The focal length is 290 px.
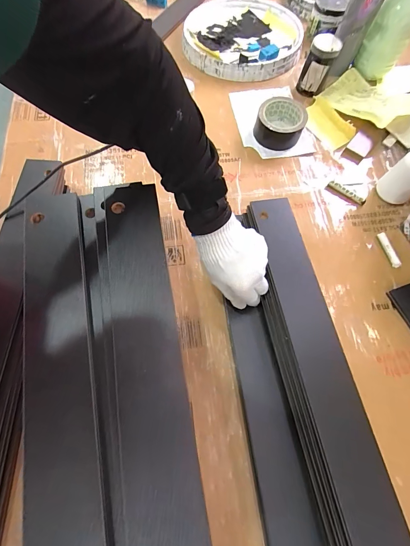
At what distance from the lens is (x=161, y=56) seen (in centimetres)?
24.9

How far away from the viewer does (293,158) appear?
1.936ft

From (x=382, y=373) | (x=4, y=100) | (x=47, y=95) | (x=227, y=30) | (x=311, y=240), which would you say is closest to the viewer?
(x=47, y=95)

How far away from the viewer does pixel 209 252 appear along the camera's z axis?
0.378 meters

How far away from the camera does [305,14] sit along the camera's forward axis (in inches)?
27.68

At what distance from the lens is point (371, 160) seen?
0.596m

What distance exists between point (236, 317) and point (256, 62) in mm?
557

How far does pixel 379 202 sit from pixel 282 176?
184 mm

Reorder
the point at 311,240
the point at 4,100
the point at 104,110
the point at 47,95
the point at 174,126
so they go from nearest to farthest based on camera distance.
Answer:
the point at 47,95
the point at 104,110
the point at 174,126
the point at 311,240
the point at 4,100

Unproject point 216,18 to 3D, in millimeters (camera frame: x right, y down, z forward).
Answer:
(27, -624, 681)

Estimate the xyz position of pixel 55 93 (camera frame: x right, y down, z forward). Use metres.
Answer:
(-0.120, -0.144, 0.216)

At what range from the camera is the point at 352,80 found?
0.633 m

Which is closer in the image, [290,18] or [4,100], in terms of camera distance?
[290,18]

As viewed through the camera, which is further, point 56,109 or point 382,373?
point 382,373

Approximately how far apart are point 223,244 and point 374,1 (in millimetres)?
563

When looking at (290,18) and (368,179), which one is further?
(290,18)

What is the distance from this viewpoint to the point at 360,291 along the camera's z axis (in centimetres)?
50.7

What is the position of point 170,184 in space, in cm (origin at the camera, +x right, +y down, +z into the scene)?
(-4.2, -10.5, 33.5)

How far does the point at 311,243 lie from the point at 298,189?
0.110 meters

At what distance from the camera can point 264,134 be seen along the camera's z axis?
0.595 m

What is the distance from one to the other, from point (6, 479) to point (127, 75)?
0.486 meters

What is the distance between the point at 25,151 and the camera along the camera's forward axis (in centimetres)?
55.6

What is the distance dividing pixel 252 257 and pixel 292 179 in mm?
287
